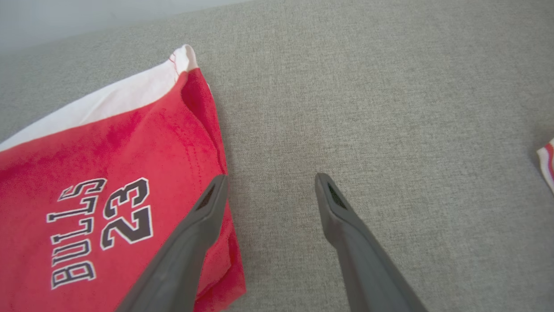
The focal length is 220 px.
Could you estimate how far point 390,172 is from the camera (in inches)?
5.00

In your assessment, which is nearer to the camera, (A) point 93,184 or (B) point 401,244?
(B) point 401,244

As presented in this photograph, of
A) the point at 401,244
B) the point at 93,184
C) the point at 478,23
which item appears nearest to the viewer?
the point at 401,244

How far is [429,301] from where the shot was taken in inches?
3.95

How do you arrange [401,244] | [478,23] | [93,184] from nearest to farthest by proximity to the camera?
[401,244] < [93,184] < [478,23]

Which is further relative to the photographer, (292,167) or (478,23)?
(478,23)

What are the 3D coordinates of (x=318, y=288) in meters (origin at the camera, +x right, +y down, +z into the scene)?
(0.022, 0.070, 0.109)

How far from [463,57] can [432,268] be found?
5.86 inches

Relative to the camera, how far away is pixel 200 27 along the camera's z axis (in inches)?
8.51

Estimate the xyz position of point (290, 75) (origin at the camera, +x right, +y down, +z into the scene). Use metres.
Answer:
(0.010, -0.059, 0.167)

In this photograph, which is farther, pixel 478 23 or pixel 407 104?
pixel 478 23

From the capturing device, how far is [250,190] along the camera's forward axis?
0.435 feet

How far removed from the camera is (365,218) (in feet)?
0.389

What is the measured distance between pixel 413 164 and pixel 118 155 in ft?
0.601

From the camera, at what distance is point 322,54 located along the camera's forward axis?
17.3cm

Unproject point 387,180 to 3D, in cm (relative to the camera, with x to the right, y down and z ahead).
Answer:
(6.4, 1.4, 12.5)

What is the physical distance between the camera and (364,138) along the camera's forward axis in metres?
0.137

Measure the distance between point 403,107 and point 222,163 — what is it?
0.122m

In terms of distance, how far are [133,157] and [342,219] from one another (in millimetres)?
131

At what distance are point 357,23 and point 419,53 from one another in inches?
2.21

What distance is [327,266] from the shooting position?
11.2cm

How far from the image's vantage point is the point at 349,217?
0.262 feet

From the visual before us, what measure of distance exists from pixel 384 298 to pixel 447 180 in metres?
0.100
